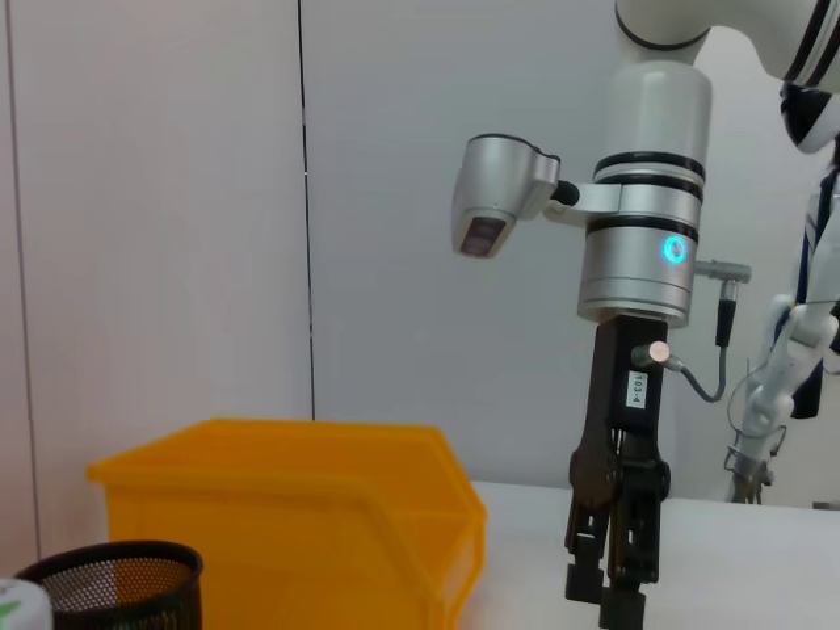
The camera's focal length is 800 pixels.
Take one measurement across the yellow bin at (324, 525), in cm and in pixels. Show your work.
Actual size ~ 23.7 cm
Edge pixels: (109, 525), (484, 525)
Size in the image = 484 - 109 = 375 px
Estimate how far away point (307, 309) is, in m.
0.922
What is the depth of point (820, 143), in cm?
188.8
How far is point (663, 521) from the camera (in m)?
0.710
